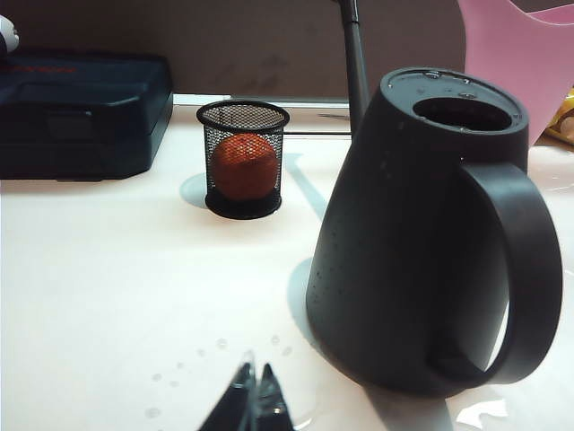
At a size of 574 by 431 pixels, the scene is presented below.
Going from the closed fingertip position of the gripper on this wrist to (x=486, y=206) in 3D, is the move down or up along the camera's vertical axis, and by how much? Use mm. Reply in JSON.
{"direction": "up", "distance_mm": 42}

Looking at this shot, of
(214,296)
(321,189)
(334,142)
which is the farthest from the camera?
(334,142)

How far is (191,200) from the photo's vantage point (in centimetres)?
43.8

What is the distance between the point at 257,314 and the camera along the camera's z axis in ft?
1.00

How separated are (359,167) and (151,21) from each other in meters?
0.56

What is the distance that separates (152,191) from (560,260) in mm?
389

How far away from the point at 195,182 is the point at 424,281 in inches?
12.85

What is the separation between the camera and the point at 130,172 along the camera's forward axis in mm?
469

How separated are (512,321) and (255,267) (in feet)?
0.72

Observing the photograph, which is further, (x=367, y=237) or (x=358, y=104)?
(x=358, y=104)

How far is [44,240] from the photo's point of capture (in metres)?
0.36

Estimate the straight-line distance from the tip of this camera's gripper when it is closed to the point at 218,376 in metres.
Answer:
0.18

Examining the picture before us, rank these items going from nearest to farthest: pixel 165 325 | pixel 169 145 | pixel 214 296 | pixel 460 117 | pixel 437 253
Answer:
pixel 437 253 → pixel 460 117 → pixel 165 325 → pixel 214 296 → pixel 169 145

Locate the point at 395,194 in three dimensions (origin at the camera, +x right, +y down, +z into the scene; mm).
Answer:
(52, -11, 207)

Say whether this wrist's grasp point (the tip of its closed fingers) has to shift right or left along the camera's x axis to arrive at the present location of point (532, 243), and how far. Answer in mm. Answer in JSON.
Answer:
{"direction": "right", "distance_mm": 105}

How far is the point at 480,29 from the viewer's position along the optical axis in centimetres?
51.5

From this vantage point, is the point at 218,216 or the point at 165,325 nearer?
the point at 165,325

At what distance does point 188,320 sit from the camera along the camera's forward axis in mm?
296

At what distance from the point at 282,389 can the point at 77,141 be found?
1.104 ft

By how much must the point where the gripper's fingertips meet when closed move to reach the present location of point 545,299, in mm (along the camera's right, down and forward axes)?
(110, -5, 69)

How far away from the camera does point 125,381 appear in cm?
25.1

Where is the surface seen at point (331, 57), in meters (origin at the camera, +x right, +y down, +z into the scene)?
(0.064, -0.274, 0.706)

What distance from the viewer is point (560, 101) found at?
1.774ft

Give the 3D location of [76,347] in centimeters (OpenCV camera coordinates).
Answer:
(-14.4, 8.6, 27.0)

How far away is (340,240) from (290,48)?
53.7 cm

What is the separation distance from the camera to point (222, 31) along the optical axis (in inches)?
26.09

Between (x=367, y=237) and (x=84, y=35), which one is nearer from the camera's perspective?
(x=367, y=237)
